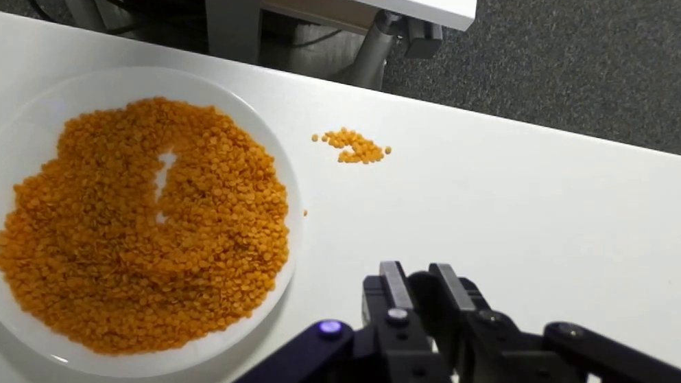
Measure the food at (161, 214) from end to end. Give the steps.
Physical span ≈ 15.3 cm
Endpoints: (65, 335), (235, 124)
Span in the image = sqrt((235 - 65)^2 + (335 - 124)^2) = 271 px
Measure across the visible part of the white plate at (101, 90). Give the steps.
Physical span ≈ 18.4 cm
Endpoints: (131, 67), (140, 376)
Span in the image = sqrt((140 - 131)^2 + (376 - 67)^2) = 309 px
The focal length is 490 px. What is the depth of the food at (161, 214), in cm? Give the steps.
Depth = focal length * physical span / span in the image = 490 * 15.3 / 271 = 27.7 cm
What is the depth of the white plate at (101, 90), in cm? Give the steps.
Depth = focal length * physical span / span in the image = 490 * 18.4 / 309 = 29.2 cm
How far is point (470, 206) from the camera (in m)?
0.350
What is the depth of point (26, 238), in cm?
27.7
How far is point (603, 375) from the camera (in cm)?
11.2
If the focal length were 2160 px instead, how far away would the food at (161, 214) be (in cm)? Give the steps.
Depth = focal length * physical span / span in the image = 2160 * 15.3 / 271 = 121.9 cm
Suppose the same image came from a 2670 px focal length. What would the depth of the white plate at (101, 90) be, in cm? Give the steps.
Depth = focal length * physical span / span in the image = 2670 * 18.4 / 309 = 159.0 cm
